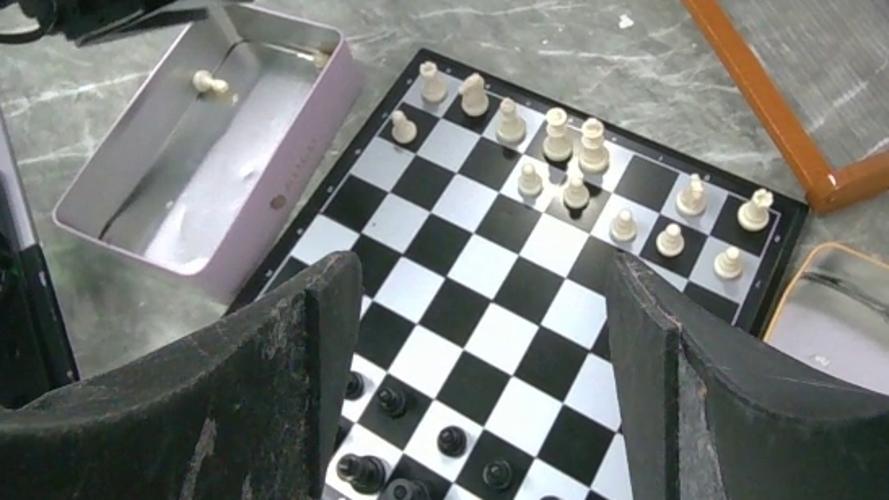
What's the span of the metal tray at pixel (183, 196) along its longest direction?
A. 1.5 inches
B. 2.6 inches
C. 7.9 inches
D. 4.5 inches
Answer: C. 7.9 inches
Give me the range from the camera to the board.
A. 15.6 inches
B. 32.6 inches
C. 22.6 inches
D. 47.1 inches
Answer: A. 15.6 inches
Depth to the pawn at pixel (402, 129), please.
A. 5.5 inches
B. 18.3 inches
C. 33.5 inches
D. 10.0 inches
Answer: B. 18.3 inches
